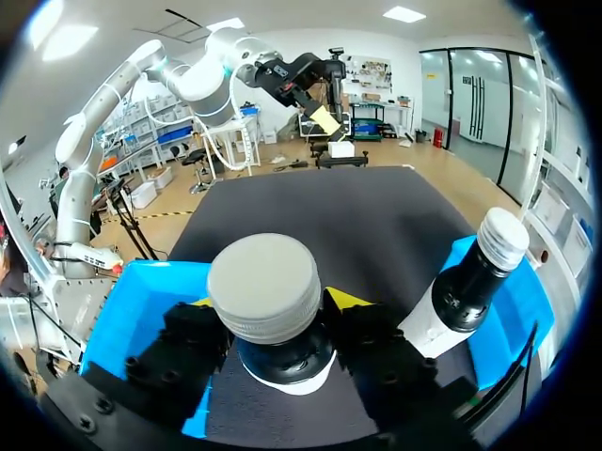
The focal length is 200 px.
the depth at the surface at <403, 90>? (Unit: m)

Depth: 3.22 m.

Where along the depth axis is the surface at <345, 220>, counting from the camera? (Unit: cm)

Around 40 cm.

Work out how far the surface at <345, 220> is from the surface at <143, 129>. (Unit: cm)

The distance is about 486 cm.

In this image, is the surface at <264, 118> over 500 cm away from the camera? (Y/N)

N

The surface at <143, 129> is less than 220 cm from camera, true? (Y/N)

N

